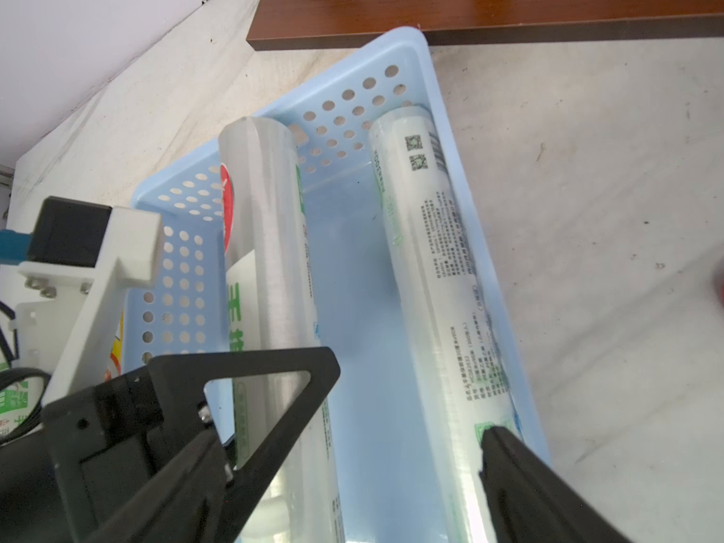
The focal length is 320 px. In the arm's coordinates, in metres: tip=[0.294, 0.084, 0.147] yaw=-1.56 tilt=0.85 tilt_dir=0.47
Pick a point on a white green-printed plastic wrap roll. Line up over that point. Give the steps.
White green-printed plastic wrap roll: at (464, 392)
Where the gripper would land: (429, 407)
Error right in the picture ≈ 0.021 m
Error up in the picture ≈ 0.009 m
Picture right, in the arm's axes = (cos(yaw), sin(yaw)) = (cos(-1.56), sin(-1.56)) = (0.011, -1.000)
Picture up, in the arm's axes = (-sin(yaw), cos(yaw)) = (1.000, 0.011)
Move = error right · picture right + error up · picture up = 0.021 · (0.011, -1.000) + 0.009 · (1.000, 0.011) = (0.009, -0.021) m
New position = tip + move = (0.294, 0.084) + (0.009, -0.021) = (0.303, 0.063) m
Length of the move = √(0.009² + (-0.021)²) = 0.023 m
Lined up before moving (within 0.02 m)? 0.023 ≥ 0.02, so no
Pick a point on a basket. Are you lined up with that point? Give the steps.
Basket: at (176, 319)
Where the gripper would land: (429, 407)
Error right in the picture ≈ -0.207 m
Error up in the picture ≈ 0.053 m
Picture right, in the arm's axes = (cos(yaw), sin(yaw)) = (cos(-1.56), sin(-1.56)) = (0.011, -1.000)
Picture up, in the arm's axes = (-sin(yaw), cos(yaw)) = (1.000, 0.011)
Move = error right · picture right + error up · picture up = -0.207 · (0.011, -1.000) + 0.053 · (1.000, 0.011) = (0.051, 0.208) m
New position = tip + move = (0.294, 0.084) + (0.051, 0.208) = (0.345, 0.292) m
Length of the move = √(0.051² + 0.208²) = 0.214 m
Lined up (within 0.02 m)? 0.214 ≥ 0.02, so no
